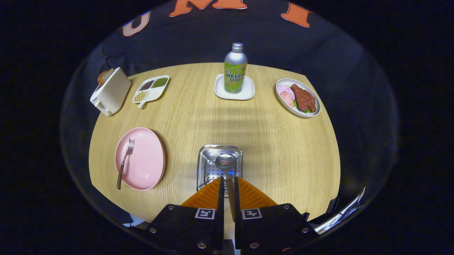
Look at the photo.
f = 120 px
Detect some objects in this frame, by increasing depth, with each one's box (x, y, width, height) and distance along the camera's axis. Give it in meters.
green soda bottle: [224, 42, 23, 52], 0.240 m
pink plate: [115, 127, 50, 64], 0.247 m
brown meat patty: [290, 84, 26, 29], 0.338 m
white divided dish: [132, 75, 38, 33], 0.354 m
white divided dish: [214, 74, 41, 26], 0.380 m
white divided dish: [275, 78, 46, 40], 0.393 m

